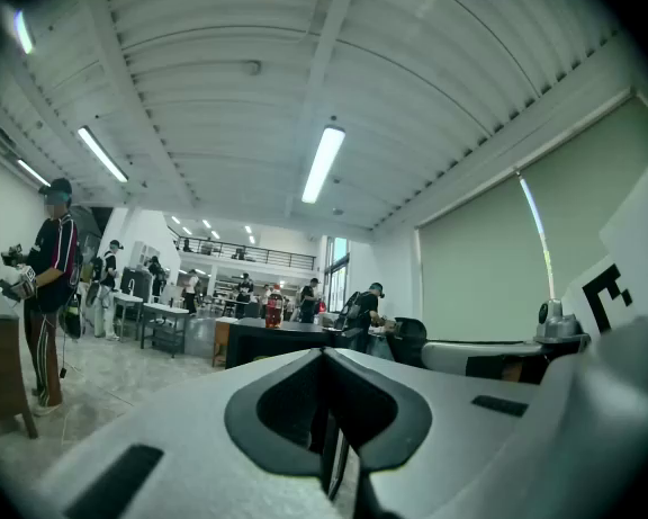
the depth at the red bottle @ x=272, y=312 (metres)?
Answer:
That's 0.59 m.
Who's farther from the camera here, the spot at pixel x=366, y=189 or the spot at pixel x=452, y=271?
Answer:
The spot at pixel x=366, y=189 is more distant.
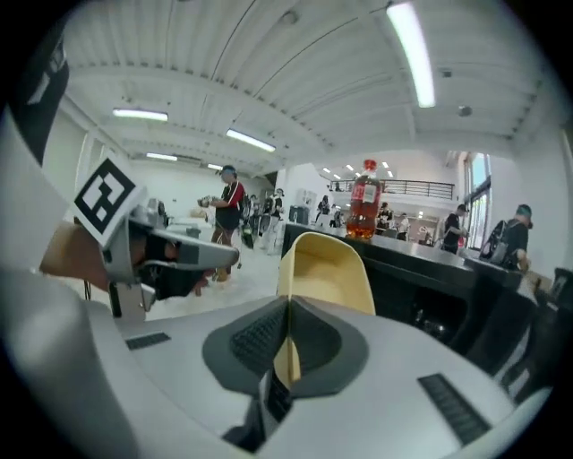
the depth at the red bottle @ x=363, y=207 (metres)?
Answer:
That's 0.24 m.
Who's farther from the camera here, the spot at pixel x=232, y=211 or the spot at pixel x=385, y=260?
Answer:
The spot at pixel x=232, y=211 is more distant.
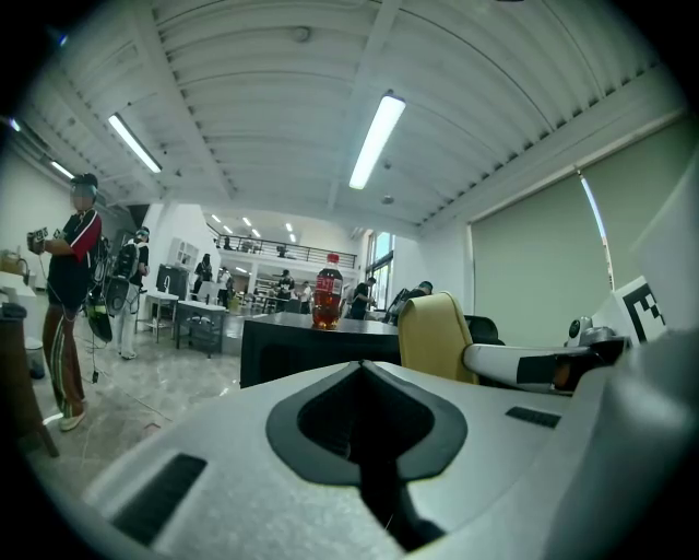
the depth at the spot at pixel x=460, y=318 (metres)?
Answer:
That's 0.14 m.
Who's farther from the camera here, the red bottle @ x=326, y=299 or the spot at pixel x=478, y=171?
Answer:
The spot at pixel x=478, y=171 is more distant.
